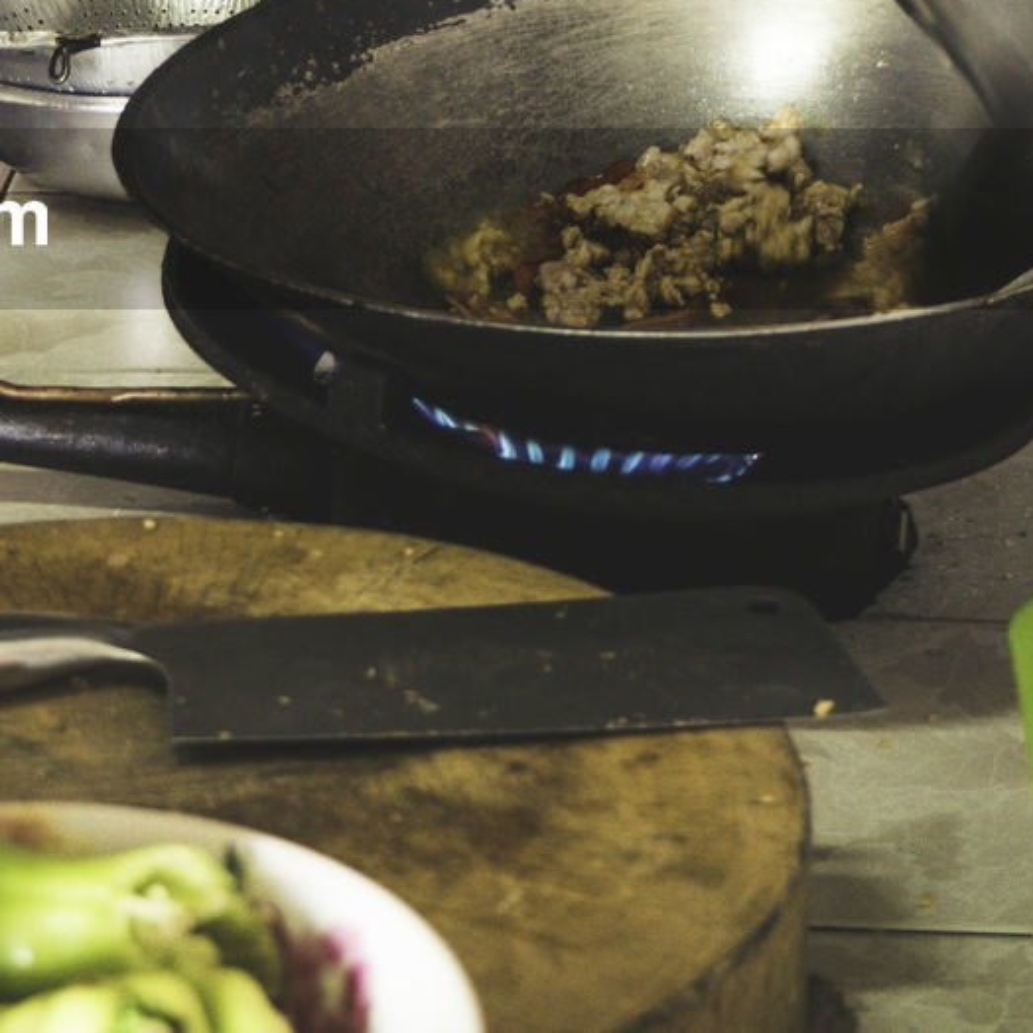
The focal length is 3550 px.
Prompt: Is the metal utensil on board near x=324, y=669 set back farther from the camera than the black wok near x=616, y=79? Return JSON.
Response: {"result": false}

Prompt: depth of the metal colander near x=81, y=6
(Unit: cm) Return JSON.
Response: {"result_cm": 145.1}

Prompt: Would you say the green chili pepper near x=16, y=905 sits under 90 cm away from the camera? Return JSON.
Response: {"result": true}

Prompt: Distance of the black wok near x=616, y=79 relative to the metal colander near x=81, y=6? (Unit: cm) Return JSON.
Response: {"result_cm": 33.4}

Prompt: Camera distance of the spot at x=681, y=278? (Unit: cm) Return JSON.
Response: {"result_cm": 108.4}

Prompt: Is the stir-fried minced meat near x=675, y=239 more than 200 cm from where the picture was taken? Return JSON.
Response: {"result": false}

